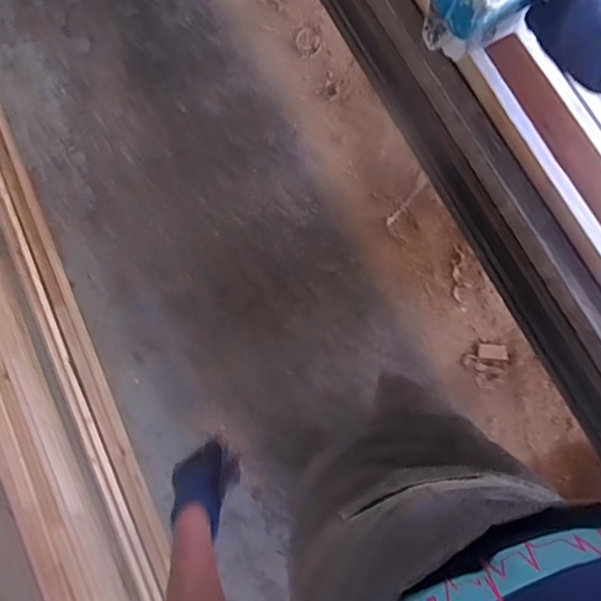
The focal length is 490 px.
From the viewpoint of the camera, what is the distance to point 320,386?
4.597 ft

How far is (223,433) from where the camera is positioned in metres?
1.363

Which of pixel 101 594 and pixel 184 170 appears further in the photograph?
pixel 184 170

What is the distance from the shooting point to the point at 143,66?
1.614 meters

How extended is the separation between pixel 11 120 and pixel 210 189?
712mm

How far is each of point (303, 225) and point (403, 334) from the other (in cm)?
44.0

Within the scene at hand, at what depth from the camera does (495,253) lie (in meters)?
0.732

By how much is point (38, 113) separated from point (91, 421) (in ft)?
3.312

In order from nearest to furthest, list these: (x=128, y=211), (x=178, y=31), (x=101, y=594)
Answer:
(x=101, y=594) < (x=128, y=211) < (x=178, y=31)

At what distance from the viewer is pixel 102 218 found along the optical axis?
1.483m

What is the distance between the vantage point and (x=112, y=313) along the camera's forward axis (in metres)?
1.437

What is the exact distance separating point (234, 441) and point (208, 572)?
84.4 cm

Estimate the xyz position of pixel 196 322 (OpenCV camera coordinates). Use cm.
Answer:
(-30.4, 6.4, 144.0)

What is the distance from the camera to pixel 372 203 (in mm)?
1491

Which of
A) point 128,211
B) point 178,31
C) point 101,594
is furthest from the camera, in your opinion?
point 178,31

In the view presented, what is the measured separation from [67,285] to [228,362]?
0.532 m

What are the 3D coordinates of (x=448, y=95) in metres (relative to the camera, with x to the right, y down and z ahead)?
(0.186, -0.258, 0.621)

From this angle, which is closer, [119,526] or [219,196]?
[119,526]

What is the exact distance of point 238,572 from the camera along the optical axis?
4.337ft

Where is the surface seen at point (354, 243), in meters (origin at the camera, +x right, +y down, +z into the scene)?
(0.162, -0.171, 1.484)

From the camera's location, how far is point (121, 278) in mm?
1459

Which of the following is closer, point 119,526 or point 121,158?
point 119,526

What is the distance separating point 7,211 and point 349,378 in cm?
114.1
